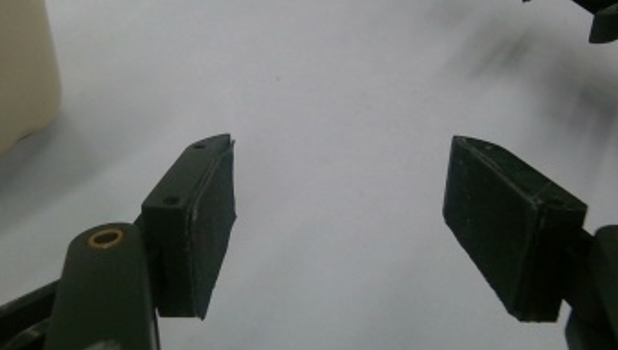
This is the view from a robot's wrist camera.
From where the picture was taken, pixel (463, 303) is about 213 mm away.
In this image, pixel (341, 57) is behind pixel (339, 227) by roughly 75 mm.
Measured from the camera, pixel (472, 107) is 308 mm away.
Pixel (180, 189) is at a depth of 76 mm.
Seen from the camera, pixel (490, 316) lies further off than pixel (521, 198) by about 140 mm.
